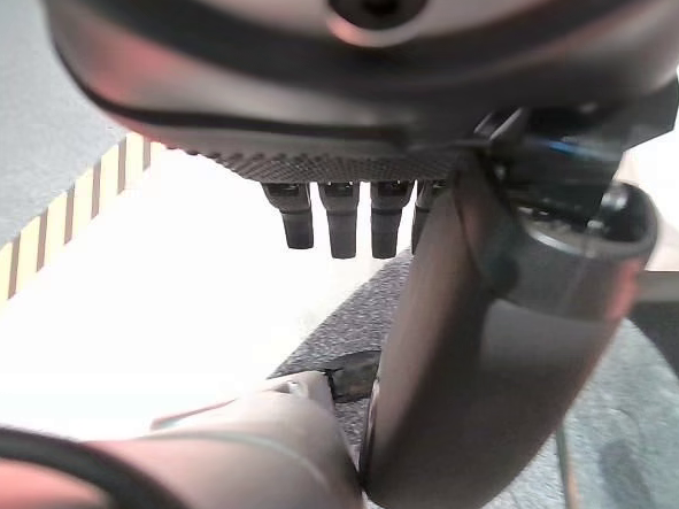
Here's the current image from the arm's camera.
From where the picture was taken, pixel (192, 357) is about 59.2 cm away.
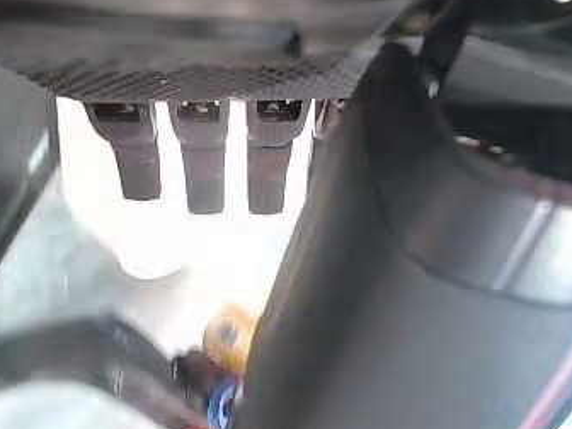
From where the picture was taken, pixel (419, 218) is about 6.0 cm away.
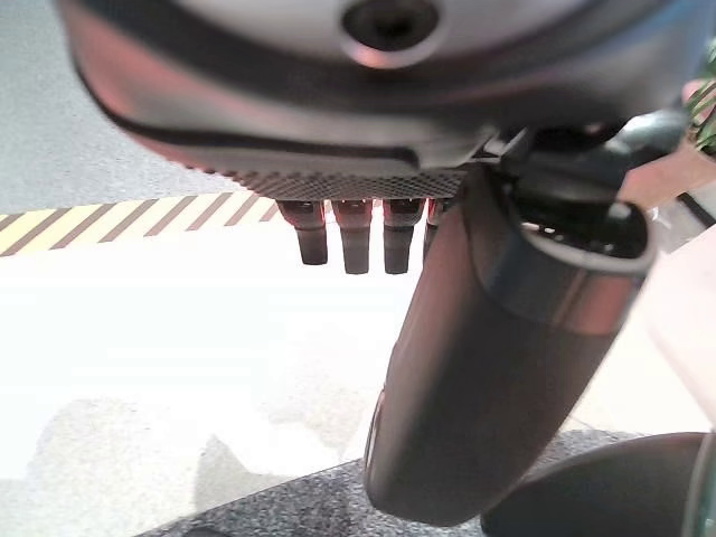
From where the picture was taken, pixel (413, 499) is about 11.2 cm away.
